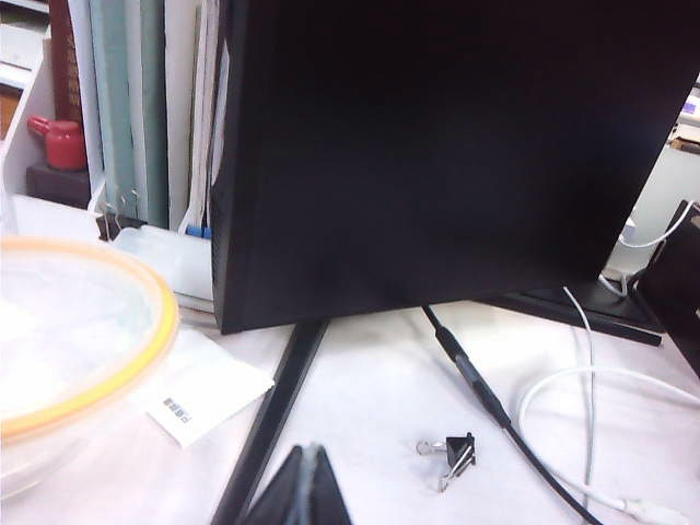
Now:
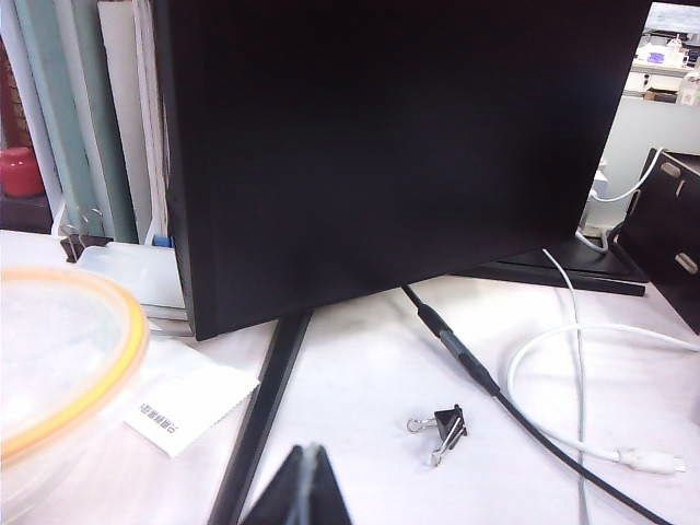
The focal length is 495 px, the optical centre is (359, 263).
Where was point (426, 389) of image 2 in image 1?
[437, 413]
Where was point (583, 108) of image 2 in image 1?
[626, 154]
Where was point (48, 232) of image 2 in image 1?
[85, 208]
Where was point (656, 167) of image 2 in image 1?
[686, 220]
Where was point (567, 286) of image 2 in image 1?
[584, 326]
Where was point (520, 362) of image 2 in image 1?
[532, 397]
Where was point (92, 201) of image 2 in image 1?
[131, 183]
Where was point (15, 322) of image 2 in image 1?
[46, 293]
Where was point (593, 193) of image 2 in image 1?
[620, 237]
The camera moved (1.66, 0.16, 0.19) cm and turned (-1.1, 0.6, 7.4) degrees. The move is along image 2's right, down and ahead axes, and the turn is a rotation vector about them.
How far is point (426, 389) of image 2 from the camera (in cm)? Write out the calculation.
Match in image 1: (437, 413)
Lens distortion: small
Without the rotation = (437, 413) rotated by (1.1, -0.6, -7.4) degrees = (449, 392)
Disparity in x = 449 - 426 = 23 px
Pixels from centre = 449 - 359 = 90 px
Depth = (focal length · move right - pixels from centre · move ahead) / disparity = (495 · 1.66 - 90 · 0.19) / 23 = (821.7 - 17.1) / 23 = 804.6 / 23 = 35.0 cm
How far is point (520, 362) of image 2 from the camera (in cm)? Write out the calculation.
Match in image 1: (532, 397)
Lens distortion: small
Without the rotation = (532, 397) rotated by (1.1, -0.6, -7.4) degrees = (540, 364)
Disparity in x = 540 - 520 = 20 px
Pixels from centre = 540 - 359 = 181 px
Depth = (focal length · move right - pixels from centre · move ahead) / disparity = (495 · 1.66 - 181 · 0.19) / 20 = (821.7 - 34.39) / 20 = 787.31 / 20 = 39.4 cm
